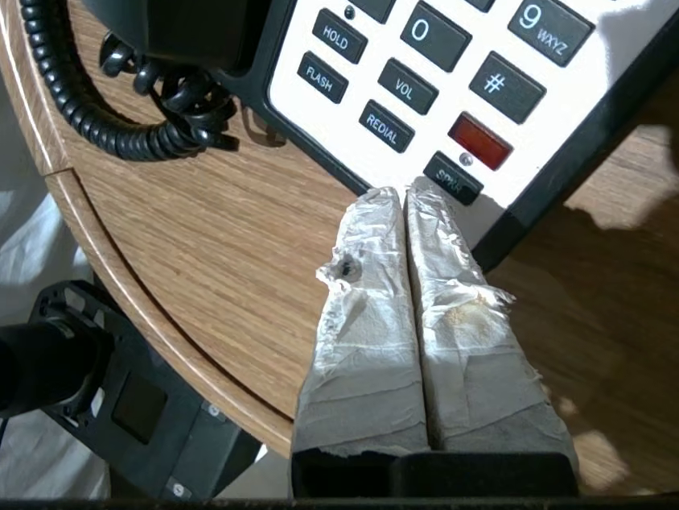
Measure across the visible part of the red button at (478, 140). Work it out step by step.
Real size: about 1.4 cm
Opposite edges: (455, 122), (505, 161)
Apparent size = sqrt((505 - 455)^2 + (161 - 122)^2) = 63 px
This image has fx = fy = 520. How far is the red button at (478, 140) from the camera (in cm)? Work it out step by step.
Distance = focal length * real size / apparent size = 520 * 1.4 / 63 = 11.6 cm
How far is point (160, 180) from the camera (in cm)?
21.7
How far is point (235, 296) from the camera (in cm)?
21.9
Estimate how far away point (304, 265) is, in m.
0.194
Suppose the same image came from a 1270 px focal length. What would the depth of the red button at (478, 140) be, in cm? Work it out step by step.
Distance = focal length * real size / apparent size = 1270 * 1.4 / 63 = 28.2 cm
